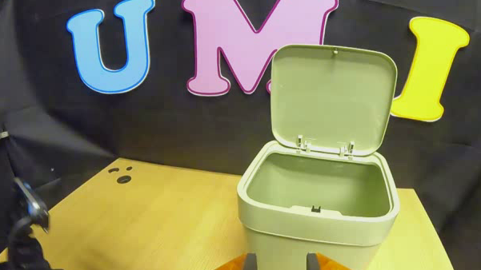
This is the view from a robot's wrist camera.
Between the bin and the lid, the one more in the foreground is the lid.
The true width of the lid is 0.185 metres.
